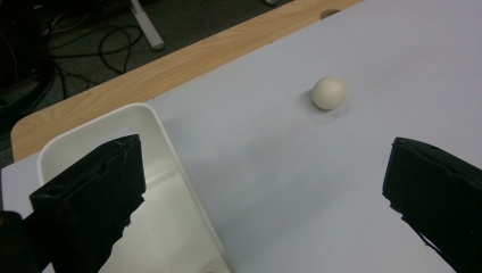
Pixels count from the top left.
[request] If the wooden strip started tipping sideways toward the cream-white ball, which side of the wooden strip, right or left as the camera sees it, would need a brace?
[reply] Right.
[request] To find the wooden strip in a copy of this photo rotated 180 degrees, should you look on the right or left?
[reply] Right.
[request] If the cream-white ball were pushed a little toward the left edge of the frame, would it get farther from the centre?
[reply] No.
